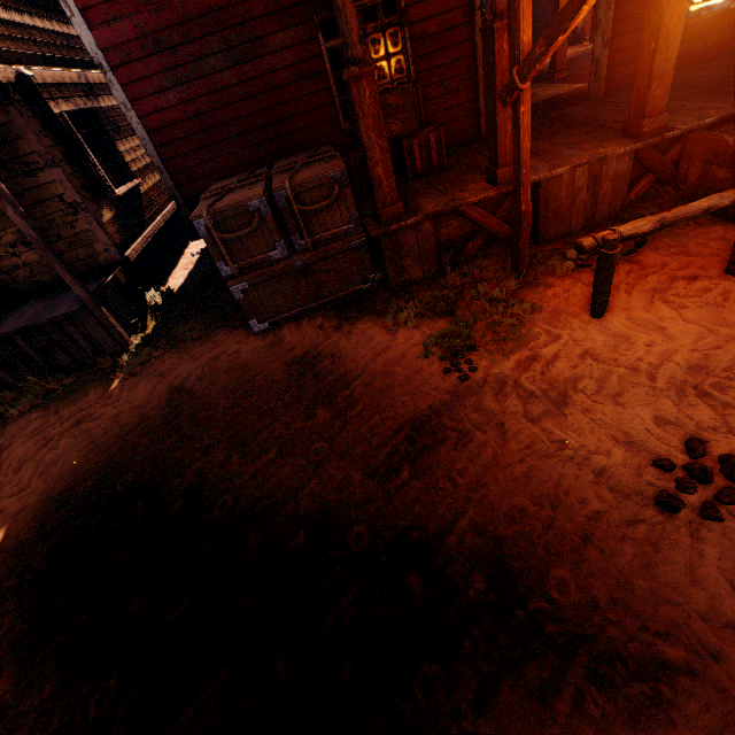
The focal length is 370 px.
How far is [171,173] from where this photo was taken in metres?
6.54

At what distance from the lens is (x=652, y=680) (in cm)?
189

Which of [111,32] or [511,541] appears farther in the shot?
[111,32]

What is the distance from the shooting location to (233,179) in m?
5.91

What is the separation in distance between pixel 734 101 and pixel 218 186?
7.27 metres

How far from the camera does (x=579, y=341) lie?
380 cm

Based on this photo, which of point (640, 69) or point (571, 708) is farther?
point (640, 69)

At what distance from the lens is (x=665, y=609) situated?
82.1 inches

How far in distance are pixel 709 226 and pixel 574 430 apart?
388 cm

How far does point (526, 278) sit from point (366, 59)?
4.65 m

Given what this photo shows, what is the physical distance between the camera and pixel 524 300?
4.46m

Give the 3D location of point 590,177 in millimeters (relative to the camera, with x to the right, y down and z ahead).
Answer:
(3018, -2568, 4965)

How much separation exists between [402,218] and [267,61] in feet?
12.0

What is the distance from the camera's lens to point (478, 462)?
3.08m

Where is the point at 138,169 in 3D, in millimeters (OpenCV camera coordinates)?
(-5601, -4843, 8984)

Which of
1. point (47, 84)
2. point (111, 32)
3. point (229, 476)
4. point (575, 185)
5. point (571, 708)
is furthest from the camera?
point (47, 84)

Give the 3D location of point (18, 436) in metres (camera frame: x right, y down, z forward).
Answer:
(-4.93, 0.98, 5.20)

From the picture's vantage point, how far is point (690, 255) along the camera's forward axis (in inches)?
173

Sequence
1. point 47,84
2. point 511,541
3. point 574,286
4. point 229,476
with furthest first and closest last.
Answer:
1. point 47,84
2. point 574,286
3. point 229,476
4. point 511,541

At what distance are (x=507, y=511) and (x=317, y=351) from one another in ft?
9.90

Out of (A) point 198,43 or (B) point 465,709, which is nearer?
(B) point 465,709

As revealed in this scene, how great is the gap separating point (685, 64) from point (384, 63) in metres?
6.12

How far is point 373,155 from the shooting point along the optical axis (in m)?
4.46
